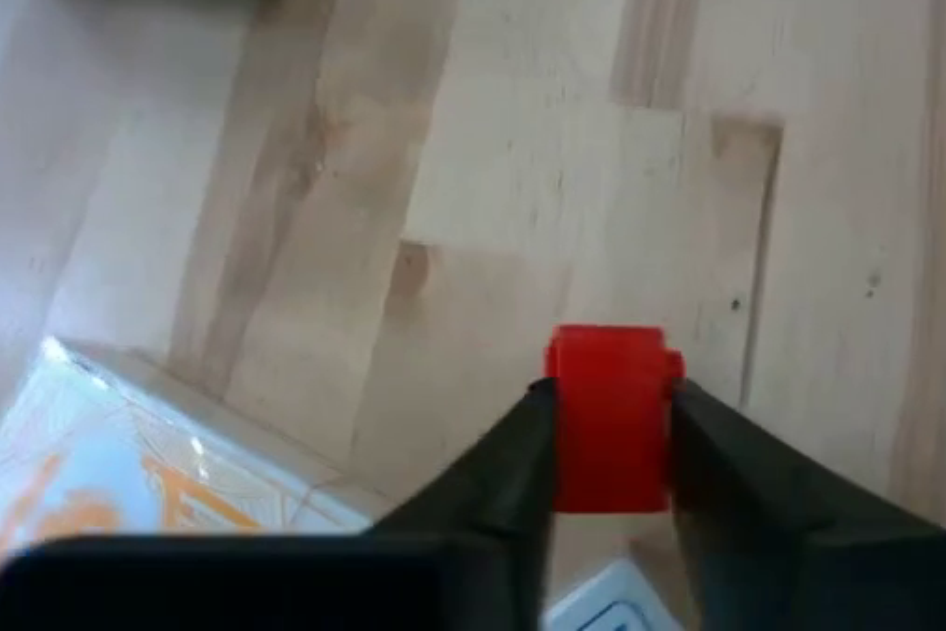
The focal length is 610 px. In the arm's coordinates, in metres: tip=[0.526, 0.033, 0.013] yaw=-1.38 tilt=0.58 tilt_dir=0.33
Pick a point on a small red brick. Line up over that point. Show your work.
Small red brick: pixel (612, 417)
Going straight down, the gripper lands at: (613, 406)
Error right in the picture ≈ 0.001 m
Error up in the picture ≈ -0.002 m
Picture right, in the arm's axes = (cos(yaw), sin(yaw)) = (cos(-1.38), sin(-1.38)) = (0.190, -0.982)
Picture up, in the arm's axes = (-sin(yaw), cos(yaw)) = (0.982, 0.190)
Move = error right × picture right + error up × picture up = 0.001 × (0.190, -0.982) + (-0.002) × (0.982, 0.190) = (-0.002, -0.001) m
New position = tip + move = (0.526, 0.033) + (-0.002, -0.001) = (0.524, 0.032) m
Distance to move = √((-0.002)² + (-0.001)²) = 0.002 m
Lined up to begin with (within 0.02 m)? 0.002 < 0.02, so yes
